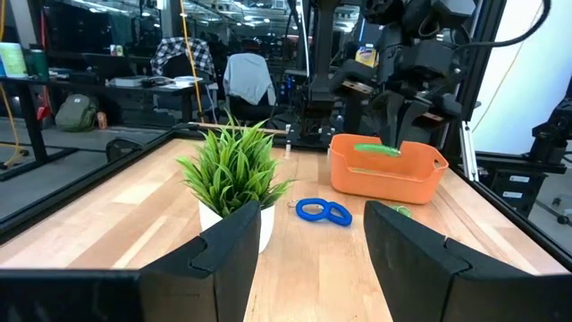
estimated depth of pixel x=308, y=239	0.401 m
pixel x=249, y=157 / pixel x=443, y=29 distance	0.315 m
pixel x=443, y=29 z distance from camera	0.388 m
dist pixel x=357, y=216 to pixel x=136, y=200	0.358 m
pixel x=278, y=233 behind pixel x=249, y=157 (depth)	0.086 m
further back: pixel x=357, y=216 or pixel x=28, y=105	Pixel x=28, y=105
